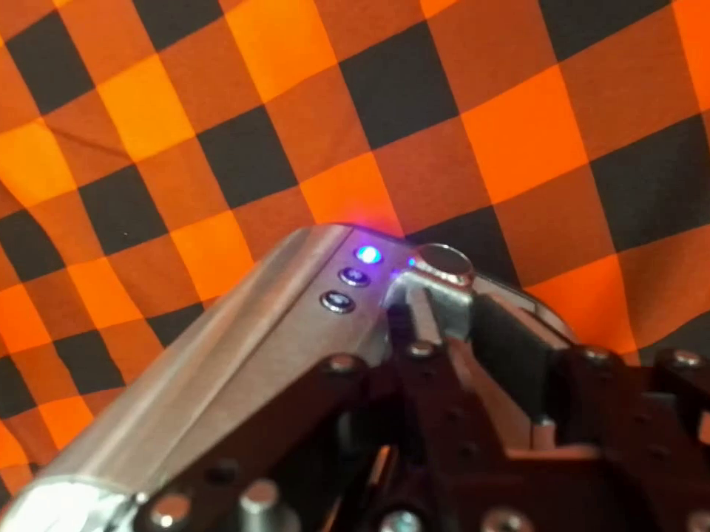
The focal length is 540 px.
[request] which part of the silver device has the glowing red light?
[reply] the glowing light is blue, not red
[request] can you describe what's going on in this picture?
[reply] a silver metal device with small round buttons, one lit up blue, sits against an orange and black checkered cloth. dark gripper parts with screws fill the bottom of the view, right up close to the device.
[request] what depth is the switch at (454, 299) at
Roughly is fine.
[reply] approximately 0.18 m
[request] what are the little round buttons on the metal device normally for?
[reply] they're pressed to control the device or change its settings.
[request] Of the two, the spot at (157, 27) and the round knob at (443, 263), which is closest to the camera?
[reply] the round knob at (443, 263)
